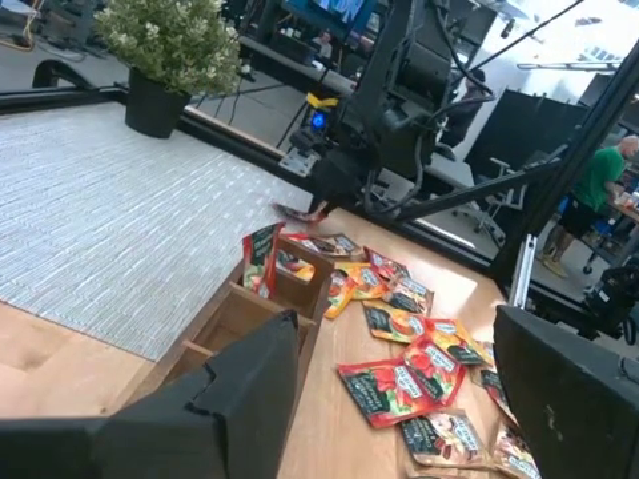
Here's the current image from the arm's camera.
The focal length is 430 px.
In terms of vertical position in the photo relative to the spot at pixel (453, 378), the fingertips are further up.
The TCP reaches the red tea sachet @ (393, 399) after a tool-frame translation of 2.2 cm to the right, 18.7 cm down and 19.4 cm forward.
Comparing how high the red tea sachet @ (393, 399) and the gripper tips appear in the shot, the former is lower.
